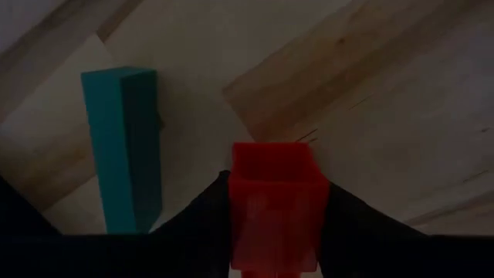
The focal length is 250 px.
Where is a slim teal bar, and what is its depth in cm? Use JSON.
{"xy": [119, 88], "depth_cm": 7.9}
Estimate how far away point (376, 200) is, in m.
0.108
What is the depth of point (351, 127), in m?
0.097
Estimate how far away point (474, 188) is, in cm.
10.0
